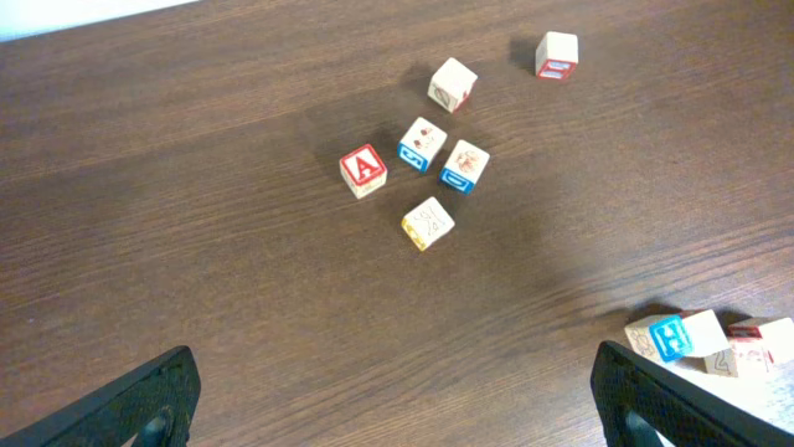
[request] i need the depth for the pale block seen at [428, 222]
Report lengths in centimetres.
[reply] 33.1 centimetres
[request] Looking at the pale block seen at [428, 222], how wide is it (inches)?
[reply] 1.4 inches
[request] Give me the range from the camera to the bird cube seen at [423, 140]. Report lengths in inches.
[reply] 13.8 inches
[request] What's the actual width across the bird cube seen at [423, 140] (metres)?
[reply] 0.031 metres
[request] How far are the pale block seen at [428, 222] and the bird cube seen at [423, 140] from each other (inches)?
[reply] 2.9 inches
